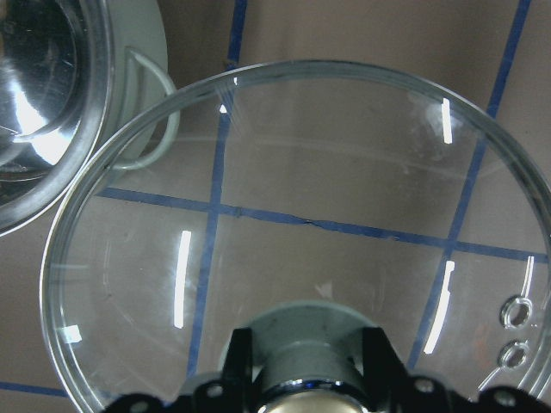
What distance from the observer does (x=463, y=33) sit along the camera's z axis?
34.1cm

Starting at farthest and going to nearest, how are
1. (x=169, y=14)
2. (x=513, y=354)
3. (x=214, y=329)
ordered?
(x=214, y=329), (x=169, y=14), (x=513, y=354)

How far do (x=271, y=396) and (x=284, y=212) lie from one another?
264mm

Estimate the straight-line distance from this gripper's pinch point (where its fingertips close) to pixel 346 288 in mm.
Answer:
236

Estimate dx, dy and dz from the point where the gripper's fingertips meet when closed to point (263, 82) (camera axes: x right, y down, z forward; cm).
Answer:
(-1.9, -11.6, 2.4)

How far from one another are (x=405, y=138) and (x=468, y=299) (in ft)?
0.545

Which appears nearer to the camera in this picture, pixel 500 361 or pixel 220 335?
pixel 500 361

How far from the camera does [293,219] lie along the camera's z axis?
0.382 meters

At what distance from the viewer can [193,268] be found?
372 mm

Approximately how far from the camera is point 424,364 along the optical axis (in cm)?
36.9

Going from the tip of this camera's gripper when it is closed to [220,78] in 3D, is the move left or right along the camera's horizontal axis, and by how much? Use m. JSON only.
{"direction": "left", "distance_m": 0.038}

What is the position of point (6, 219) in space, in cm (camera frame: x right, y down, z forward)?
(-16.9, 1.0, 24.4)

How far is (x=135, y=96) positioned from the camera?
244 millimetres

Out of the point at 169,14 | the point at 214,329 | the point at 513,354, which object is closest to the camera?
the point at 513,354

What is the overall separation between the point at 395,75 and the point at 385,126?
0.175 meters

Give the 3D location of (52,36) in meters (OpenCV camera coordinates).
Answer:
(-0.174, -0.127, 0.300)

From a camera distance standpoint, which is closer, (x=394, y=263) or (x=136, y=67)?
(x=136, y=67)

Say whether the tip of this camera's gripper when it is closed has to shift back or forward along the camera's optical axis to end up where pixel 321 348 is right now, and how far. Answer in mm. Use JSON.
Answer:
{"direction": "back", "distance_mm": 22}

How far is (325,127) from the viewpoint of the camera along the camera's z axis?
1.152ft

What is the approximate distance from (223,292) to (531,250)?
293mm

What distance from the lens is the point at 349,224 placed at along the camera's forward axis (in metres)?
0.387

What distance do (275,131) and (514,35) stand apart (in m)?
0.222

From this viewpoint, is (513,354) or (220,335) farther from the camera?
(220,335)

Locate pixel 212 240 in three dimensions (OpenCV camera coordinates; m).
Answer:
(-0.065, 0.035, 0.375)

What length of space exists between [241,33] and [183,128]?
3.70 inches

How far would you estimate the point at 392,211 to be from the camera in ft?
1.259

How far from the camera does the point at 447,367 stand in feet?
1.195
